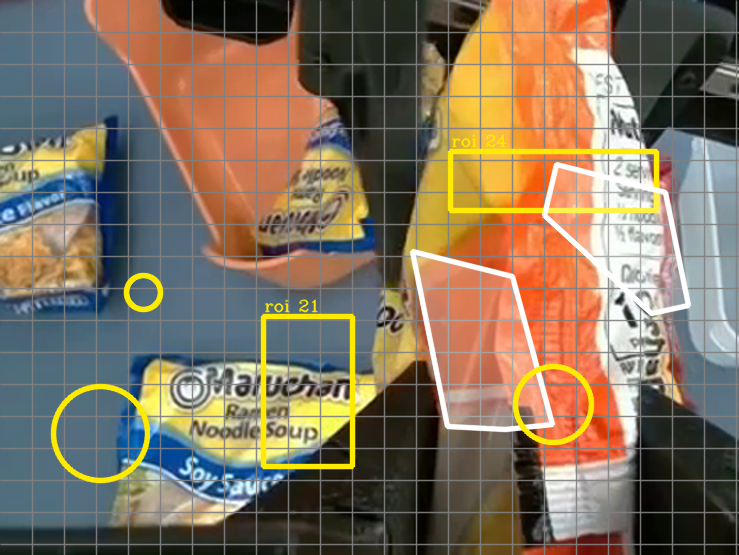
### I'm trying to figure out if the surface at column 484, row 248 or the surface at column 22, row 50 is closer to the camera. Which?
surface at column 484, row 248

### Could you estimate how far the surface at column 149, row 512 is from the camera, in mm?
315

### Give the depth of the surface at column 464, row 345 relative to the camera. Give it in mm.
83

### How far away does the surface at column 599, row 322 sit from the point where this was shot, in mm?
78

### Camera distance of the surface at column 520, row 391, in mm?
74

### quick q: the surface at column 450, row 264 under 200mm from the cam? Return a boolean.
true

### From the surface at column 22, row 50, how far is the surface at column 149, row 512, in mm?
318

